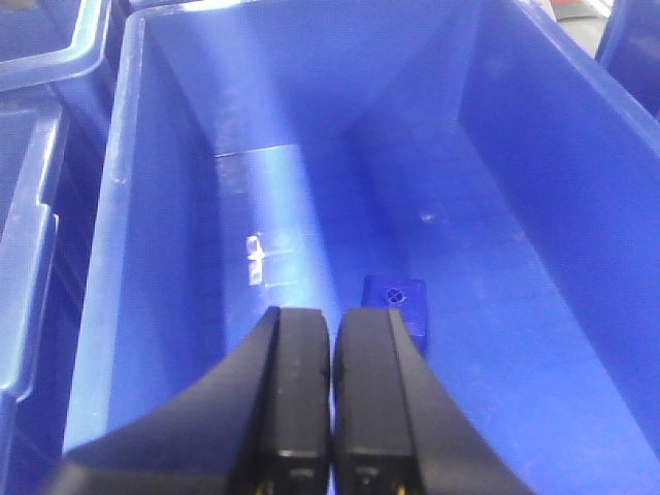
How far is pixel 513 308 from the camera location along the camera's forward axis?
16.61 inches

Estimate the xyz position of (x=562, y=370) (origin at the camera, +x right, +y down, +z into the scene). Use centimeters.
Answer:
(18.5, 10.9, 38.4)

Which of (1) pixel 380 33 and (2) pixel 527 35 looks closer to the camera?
(2) pixel 527 35

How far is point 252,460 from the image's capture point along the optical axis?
2.85 inches

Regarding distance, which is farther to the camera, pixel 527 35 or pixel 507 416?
pixel 527 35

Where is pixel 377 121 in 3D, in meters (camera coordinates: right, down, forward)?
(0.069, -0.116, 0.568)

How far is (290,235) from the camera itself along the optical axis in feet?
1.61

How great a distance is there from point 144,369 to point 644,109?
34.5 cm

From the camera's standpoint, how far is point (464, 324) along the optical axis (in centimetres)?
41.7

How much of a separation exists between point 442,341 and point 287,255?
0.524 ft

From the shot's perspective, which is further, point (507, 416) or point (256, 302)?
point (256, 302)

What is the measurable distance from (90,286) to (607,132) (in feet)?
1.12

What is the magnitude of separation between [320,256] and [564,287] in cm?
20.8

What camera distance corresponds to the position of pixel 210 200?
526 mm

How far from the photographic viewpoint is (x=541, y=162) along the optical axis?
0.43 metres

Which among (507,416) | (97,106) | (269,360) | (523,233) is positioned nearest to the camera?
(269,360)

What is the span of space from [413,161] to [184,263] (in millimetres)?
270

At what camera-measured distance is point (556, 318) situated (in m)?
0.41

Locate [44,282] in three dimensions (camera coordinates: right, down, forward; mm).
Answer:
(-152, 32, 288)

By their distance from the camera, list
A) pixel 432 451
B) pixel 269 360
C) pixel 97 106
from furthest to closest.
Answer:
pixel 97 106 → pixel 269 360 → pixel 432 451

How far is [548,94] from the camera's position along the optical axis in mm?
409

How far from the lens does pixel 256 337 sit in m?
0.10

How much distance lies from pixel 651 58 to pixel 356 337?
517 millimetres
